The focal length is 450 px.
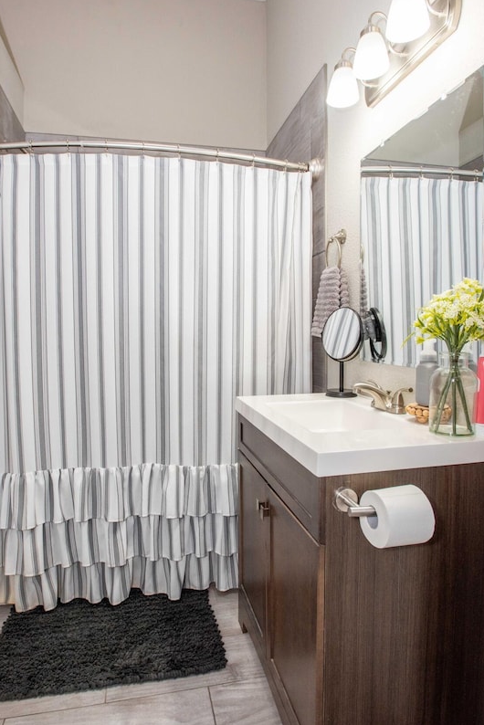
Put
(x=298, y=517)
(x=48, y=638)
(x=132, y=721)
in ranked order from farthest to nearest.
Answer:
(x=48, y=638), (x=132, y=721), (x=298, y=517)

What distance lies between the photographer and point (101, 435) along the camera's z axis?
1.82 m

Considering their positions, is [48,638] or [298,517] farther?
[48,638]

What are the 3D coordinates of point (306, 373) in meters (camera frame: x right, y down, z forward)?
(0.29, 0.05, 2.03)

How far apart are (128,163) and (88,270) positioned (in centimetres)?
46

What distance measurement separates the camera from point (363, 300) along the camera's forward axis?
1676mm

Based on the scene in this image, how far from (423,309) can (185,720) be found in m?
1.36

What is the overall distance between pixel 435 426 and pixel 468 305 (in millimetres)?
298

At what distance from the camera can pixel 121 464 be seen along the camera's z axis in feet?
6.06

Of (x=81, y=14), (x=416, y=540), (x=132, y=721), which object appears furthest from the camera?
(x=81, y=14)

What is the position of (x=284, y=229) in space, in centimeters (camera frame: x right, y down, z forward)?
(18, -58, 195)

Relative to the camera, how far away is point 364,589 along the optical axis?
3.20 ft

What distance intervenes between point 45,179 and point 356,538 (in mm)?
1668

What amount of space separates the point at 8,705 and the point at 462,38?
228cm

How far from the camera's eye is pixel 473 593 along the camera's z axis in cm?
105

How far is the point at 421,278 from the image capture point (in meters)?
1.36

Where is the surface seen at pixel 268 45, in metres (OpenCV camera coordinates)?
(0.16, -1.89, 2.64)

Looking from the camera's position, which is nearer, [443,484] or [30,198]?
[443,484]

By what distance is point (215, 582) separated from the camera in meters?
1.96

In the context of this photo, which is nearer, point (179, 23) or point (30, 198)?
point (30, 198)

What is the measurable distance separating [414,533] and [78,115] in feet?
8.83

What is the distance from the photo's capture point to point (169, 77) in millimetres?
2584

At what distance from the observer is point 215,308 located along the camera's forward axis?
1.88 meters
